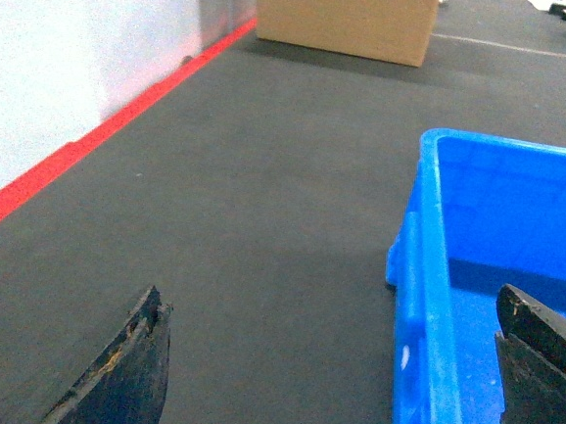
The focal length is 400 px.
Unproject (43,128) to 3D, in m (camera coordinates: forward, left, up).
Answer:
(0.604, 0.358, 0.125)

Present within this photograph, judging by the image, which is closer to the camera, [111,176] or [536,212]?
[536,212]

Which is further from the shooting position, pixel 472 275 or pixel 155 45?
pixel 155 45

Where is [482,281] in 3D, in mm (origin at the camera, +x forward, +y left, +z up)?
(431, -221, -77)

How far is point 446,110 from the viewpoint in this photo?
829 mm

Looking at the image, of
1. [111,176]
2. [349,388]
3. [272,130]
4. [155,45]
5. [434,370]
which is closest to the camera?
[434,370]

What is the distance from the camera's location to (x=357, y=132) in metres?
0.73

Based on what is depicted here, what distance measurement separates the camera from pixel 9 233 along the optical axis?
47.9 cm

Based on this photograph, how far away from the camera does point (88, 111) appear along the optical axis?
69.1 centimetres

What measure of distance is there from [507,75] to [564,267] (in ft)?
2.53

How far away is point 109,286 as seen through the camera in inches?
16.82

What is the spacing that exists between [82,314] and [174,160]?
0.29m

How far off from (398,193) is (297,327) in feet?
0.94

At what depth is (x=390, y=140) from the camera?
71.1 cm

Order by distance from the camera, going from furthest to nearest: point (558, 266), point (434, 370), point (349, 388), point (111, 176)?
1. point (111, 176)
2. point (558, 266)
3. point (349, 388)
4. point (434, 370)

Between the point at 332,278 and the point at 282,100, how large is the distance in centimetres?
47.8

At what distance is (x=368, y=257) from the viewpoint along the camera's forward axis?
18.75 inches

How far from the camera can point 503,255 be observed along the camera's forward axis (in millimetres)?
434

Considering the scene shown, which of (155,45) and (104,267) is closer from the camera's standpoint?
(104,267)

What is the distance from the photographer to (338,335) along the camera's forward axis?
39.1 cm

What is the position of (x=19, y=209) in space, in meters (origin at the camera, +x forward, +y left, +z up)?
(0.514, 0.335, 0.004)

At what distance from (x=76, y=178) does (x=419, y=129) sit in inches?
23.27

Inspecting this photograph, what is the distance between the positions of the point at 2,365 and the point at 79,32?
50.8 centimetres
